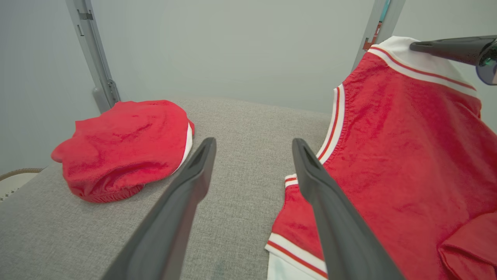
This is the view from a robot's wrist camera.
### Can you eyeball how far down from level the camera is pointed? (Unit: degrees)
38°.

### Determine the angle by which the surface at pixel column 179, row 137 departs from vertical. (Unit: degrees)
69°.

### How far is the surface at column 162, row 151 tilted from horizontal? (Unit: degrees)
22°.

